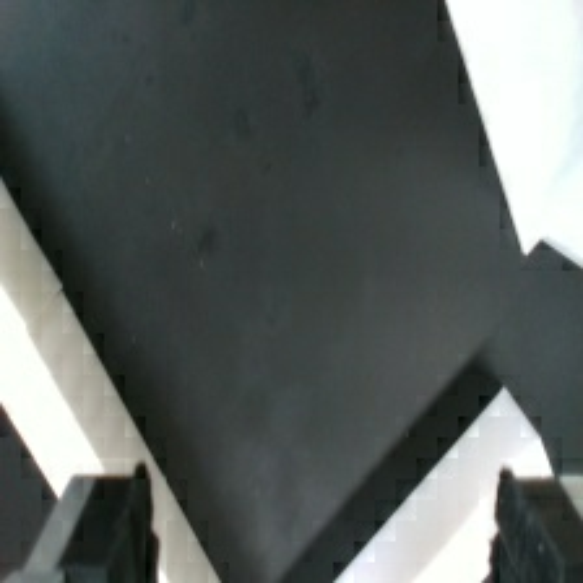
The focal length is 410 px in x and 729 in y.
Question: Estimate depth: point (105, 412). Measure in centimetres.
Answer: The camera is 18.2 centimeters from point (105, 412).

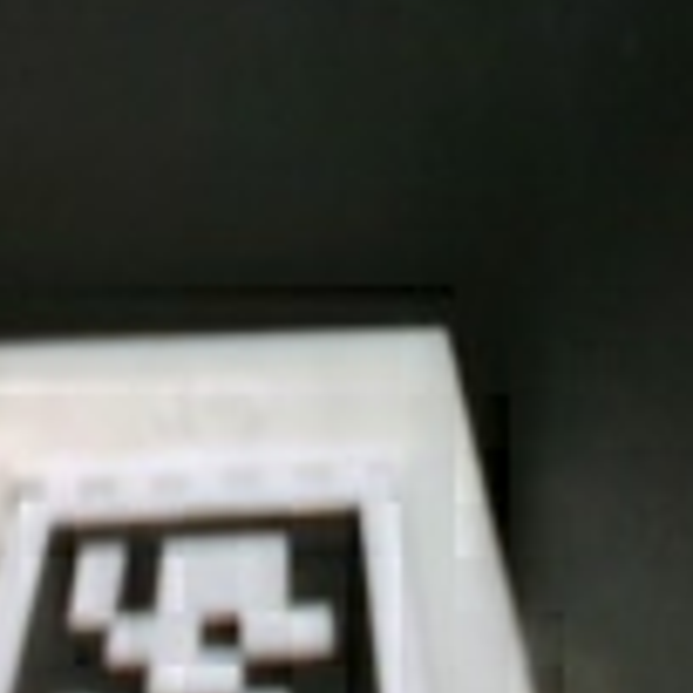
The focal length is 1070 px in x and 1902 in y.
Question: Estimate depth: point (553, 329). Measure in centimetres.
Answer: The camera is 9.3 centimeters from point (553, 329).

